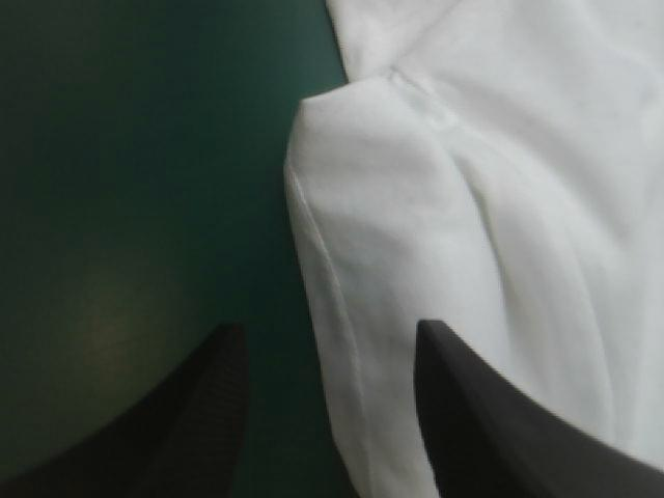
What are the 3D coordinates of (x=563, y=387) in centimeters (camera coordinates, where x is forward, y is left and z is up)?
(17.4, -7.9, -5.5)

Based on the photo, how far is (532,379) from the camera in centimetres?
17.4

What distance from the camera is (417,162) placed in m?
0.165

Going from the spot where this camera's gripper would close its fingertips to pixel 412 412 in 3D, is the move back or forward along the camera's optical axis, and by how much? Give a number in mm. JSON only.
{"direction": "forward", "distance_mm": 35}

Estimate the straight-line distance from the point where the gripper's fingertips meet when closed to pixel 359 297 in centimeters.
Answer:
4.4

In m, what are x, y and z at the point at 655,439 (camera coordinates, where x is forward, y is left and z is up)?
(0.178, -0.113, -0.075)

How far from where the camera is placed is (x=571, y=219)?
17.7cm

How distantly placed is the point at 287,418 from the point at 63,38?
0.499 ft

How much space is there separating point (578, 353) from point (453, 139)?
0.273ft

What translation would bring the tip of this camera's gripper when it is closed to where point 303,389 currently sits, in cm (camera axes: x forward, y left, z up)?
(5.7, 1.0, -2.6)

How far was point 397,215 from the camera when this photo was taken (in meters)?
0.162

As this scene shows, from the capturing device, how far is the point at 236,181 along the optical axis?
0.178 meters

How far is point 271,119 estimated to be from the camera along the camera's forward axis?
17.9cm

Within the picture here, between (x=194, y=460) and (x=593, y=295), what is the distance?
0.484 feet

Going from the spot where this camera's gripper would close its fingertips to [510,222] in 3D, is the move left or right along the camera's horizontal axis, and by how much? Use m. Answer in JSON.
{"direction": "right", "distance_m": 0.060}

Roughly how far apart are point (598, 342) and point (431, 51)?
0.374 ft

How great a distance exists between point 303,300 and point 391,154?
58 mm

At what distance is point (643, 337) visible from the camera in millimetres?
178

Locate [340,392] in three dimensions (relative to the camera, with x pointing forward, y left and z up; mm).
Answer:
(168, -4, -55)

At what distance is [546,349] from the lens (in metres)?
0.174

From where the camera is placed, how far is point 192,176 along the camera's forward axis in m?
0.178

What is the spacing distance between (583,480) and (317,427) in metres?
0.129
